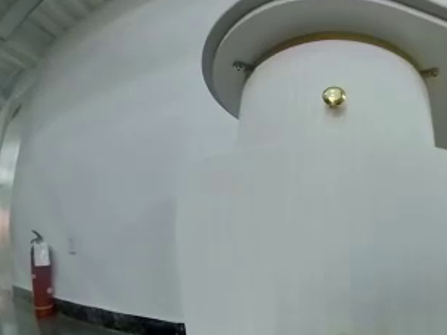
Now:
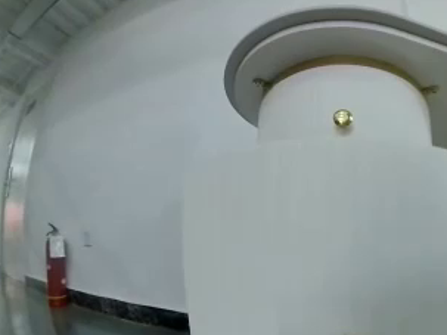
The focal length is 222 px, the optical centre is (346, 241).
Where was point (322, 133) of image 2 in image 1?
[312, 116]
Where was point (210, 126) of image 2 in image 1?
[195, 123]
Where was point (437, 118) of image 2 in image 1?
[437, 108]
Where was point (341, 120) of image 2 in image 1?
[332, 99]
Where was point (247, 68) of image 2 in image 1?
[226, 49]
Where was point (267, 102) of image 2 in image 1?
[250, 86]
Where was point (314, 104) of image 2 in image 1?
[302, 83]
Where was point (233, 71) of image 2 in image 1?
[211, 54]
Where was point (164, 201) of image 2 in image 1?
[148, 204]
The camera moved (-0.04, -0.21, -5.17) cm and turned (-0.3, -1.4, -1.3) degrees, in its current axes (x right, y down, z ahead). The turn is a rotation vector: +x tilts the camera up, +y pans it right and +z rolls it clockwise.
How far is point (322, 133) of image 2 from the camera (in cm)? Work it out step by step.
In image 1: (312, 116)
Lens distortion: too large to triangulate
Depth ≈ 30.2 cm
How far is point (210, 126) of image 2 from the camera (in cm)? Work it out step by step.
In image 1: (195, 123)
Lens distortion: too large to triangulate
Depth ≈ 83.1 cm
